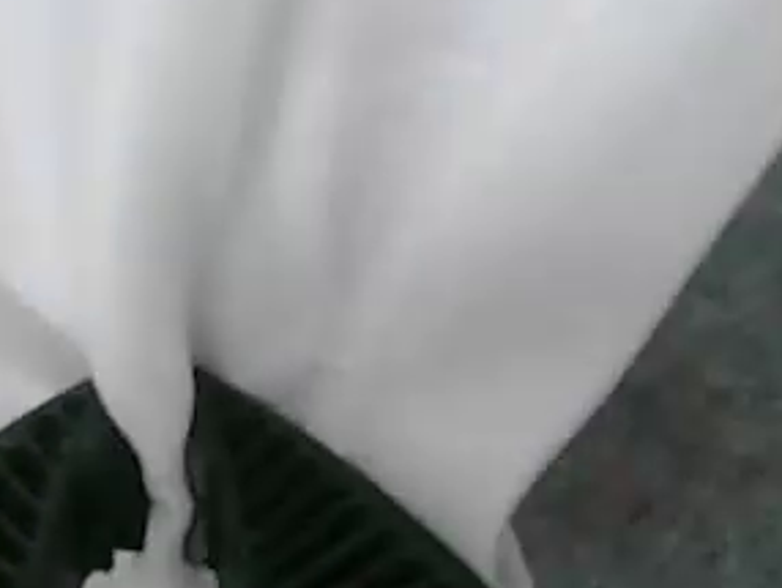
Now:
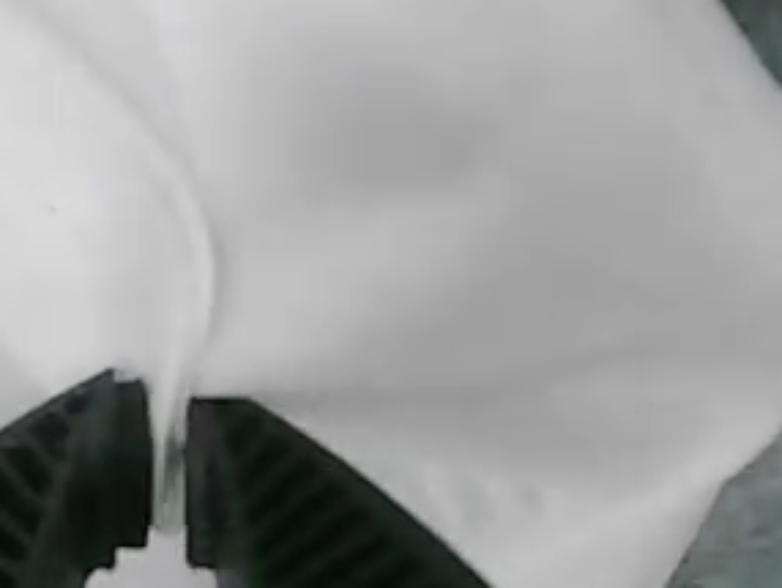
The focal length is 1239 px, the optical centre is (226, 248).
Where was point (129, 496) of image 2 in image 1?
on the gripper
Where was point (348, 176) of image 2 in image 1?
out of view
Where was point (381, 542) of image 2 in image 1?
on the gripper
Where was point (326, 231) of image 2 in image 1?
out of view
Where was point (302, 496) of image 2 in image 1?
on the gripper
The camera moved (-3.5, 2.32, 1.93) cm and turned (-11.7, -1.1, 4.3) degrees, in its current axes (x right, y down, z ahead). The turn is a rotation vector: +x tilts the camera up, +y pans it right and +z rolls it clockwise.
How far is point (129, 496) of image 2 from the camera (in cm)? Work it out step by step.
In image 1: it moves with the camera, so can't triangulate
Depth by eye ≈ 12.2 cm
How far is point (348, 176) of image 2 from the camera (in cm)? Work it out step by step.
In image 1: out of view, so can't triangulate
Depth by eye ≈ 12.0 cm
